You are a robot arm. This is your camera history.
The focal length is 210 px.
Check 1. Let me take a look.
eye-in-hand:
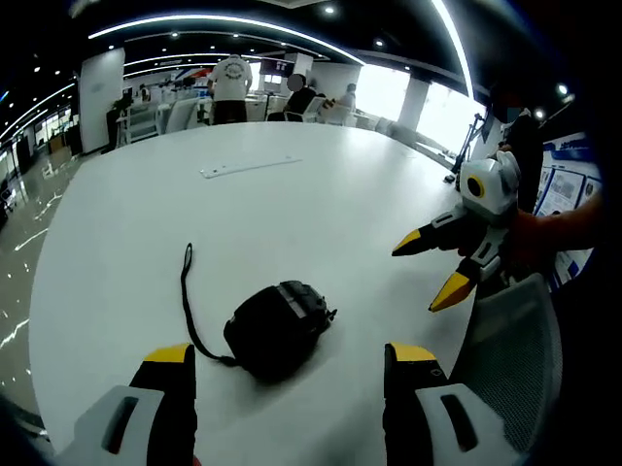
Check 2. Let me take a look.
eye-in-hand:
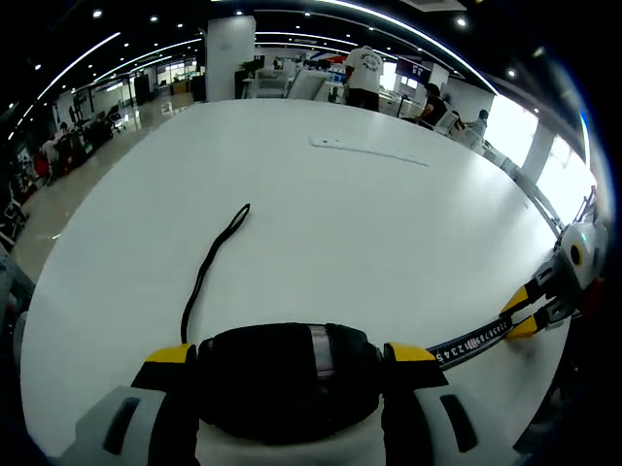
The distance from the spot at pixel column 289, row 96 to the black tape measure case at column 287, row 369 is 110 cm.
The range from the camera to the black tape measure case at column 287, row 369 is 6 cm.
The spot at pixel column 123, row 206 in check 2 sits 22 cm from the camera.
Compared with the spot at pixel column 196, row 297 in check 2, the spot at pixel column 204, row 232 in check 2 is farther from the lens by 5 cm.
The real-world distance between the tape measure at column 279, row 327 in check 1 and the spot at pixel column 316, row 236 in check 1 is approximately 21 cm.
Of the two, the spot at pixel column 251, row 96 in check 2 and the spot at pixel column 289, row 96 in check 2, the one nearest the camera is the spot at pixel column 289, row 96 in check 2.
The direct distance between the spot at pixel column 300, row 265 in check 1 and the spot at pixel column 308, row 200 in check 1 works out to 18 cm.
